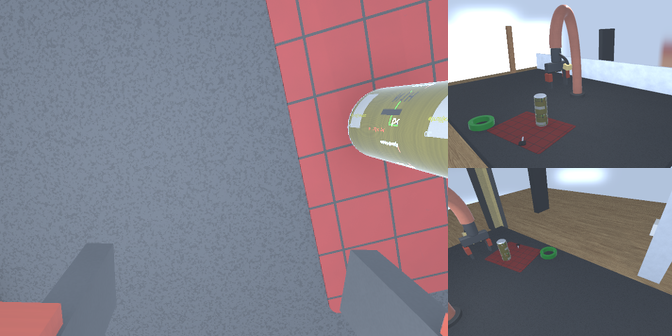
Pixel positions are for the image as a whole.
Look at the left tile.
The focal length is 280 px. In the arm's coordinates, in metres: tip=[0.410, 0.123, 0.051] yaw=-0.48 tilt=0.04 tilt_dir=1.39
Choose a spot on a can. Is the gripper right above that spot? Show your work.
Can: pixel (432, 128)
Going straight down, the gripper lands at: (211, 178)
Gap right in the image ~ 0.104 m
Gap up in the image ~ 0.050 m
Image right, in the arm's axes = (cos(yaw), sin(yaw)) = (cos(-0.48), sin(-0.48)) = (0.887, -0.462)
Image up, in the arm's axes = (-sin(yaw), cos(yaw)) = (0.462, 0.887)
Move = gap right * image right + gap up * image up = 0.104 * (0.887, -0.462) + 0.050 * (0.462, 0.887) = (0.115, -0.004) m
Goal = tip + move = (0.410, 0.123) + (0.115, -0.004) = (0.525, 0.119) m
Distance to move = sqrt(0.115**2 + (-0.004)**2) = 0.115 m
Lined up (within 0.02 m)? 0.115 >= 0.02, so no
